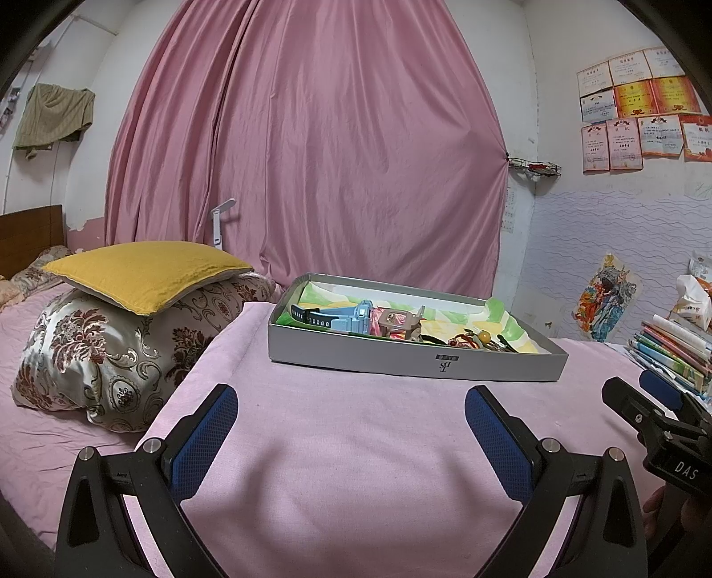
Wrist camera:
Distance between the spot at (189, 103) and the spot at (145, 388) please
Give it in feet.
approx 5.2 ft
Distance between the spot at (394, 179) and the spot at (281, 174) please
Give it in feet.
approx 1.9 ft
Distance between the spot at (312, 118) and the spot at (209, 199) please
Give it in feet.
approx 2.3 ft
Quick one: depth of the spot at (209, 199), in feet?
It's 4.1 ft away.
